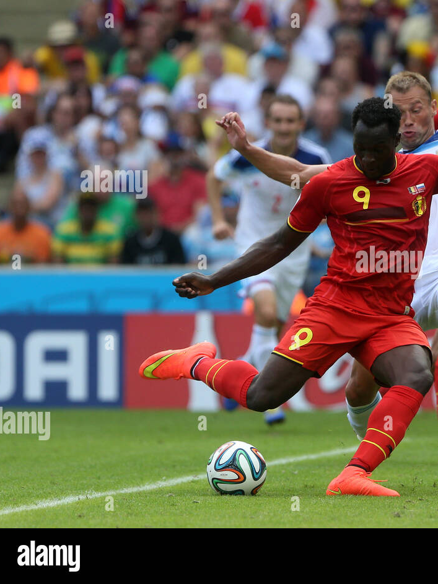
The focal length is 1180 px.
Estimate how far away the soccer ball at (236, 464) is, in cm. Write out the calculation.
Endpoints: (206, 468), (267, 468)
Actual span ≈ 32.6 cm
Apparent span = 267 - 206 = 61 px
Depth = focal length · actual span / apparent span = 1180 · 32.6 / 61 = 630.6 cm
